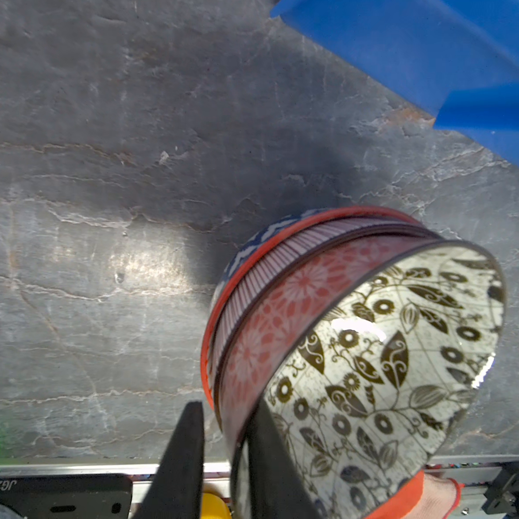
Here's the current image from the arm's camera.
From the fingertips, the distance to the leaf-patterned bowl seen at x=372, y=387 comes to 9 centimetres.
